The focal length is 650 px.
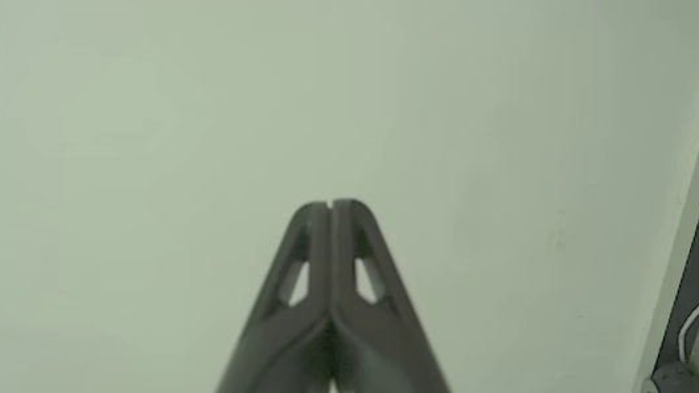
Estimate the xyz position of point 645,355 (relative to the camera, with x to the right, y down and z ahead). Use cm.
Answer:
(34.4, 18.3, 79.1)

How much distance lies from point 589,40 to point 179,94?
1.219ft

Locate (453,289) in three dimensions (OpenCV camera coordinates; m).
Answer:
(0.115, 0.100, 0.731)

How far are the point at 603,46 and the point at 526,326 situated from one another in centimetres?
32.7

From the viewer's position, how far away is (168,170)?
62.4cm

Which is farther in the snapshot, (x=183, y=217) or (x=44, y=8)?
(x=183, y=217)

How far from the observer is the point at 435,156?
0.645m

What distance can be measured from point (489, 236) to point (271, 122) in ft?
0.851

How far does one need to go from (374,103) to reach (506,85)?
122 mm

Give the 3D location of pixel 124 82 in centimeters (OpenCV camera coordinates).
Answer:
(-19.9, -10.1, 57.5)

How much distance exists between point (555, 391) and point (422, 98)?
0.426 metres

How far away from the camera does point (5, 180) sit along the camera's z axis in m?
0.614

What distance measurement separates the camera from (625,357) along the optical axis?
803 millimetres

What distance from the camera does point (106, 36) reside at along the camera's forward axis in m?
0.551

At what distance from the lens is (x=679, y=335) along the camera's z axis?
774 millimetres

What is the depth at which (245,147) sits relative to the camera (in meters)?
0.620

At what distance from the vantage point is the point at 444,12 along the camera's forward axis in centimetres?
57.1

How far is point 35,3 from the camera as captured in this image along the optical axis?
530 mm

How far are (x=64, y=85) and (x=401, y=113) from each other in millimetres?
306

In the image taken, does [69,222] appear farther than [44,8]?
Yes
